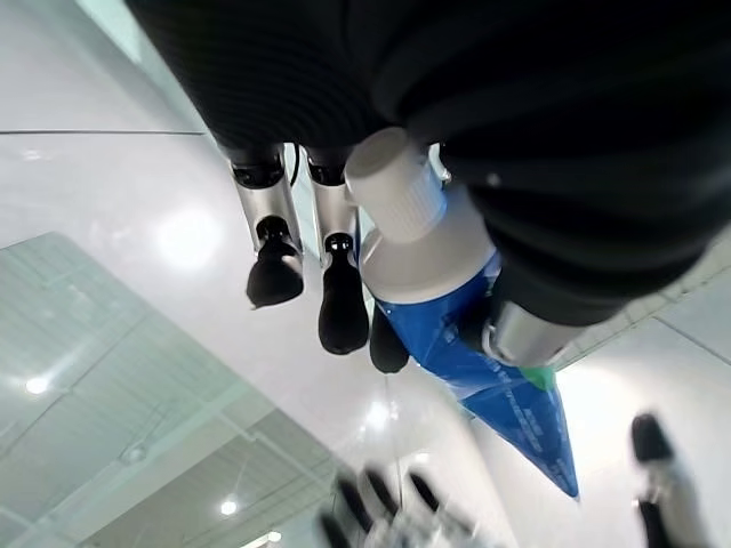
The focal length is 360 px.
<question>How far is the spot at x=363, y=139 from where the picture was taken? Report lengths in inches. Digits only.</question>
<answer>3.1</answer>
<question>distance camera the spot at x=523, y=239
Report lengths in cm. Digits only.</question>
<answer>6.6</answer>
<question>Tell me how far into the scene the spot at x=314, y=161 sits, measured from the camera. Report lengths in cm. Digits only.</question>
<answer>13.2</answer>
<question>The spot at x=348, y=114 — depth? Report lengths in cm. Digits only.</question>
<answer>7.4</answer>
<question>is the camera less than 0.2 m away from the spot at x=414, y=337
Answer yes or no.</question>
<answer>Yes</answer>
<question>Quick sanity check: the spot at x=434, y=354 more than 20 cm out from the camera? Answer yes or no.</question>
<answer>No</answer>
